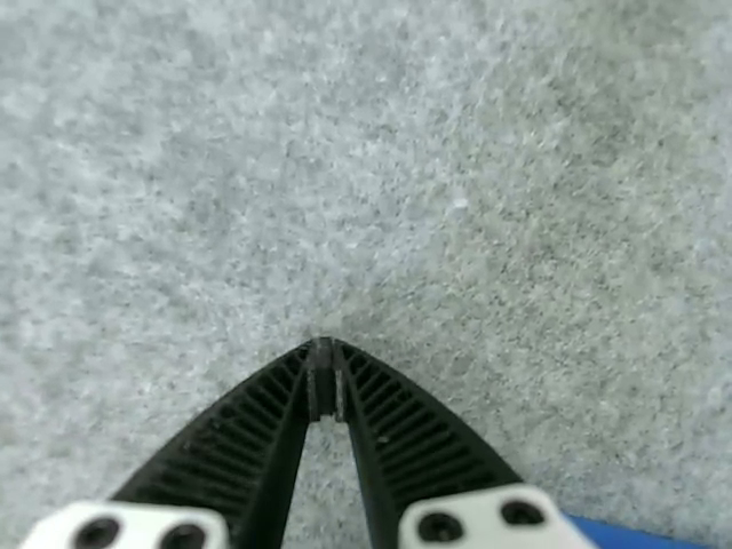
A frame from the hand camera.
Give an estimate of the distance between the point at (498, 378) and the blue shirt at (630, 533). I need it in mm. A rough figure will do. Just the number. 64
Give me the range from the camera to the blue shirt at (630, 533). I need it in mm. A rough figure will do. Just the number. 146
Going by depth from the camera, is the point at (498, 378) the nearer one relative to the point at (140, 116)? no
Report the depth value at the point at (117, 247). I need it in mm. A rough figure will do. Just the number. 113
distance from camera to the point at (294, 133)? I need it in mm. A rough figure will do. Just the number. 114
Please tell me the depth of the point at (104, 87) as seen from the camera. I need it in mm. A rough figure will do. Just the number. 106
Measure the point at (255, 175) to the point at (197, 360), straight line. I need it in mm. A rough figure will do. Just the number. 45
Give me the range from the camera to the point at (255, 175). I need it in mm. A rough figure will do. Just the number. 114
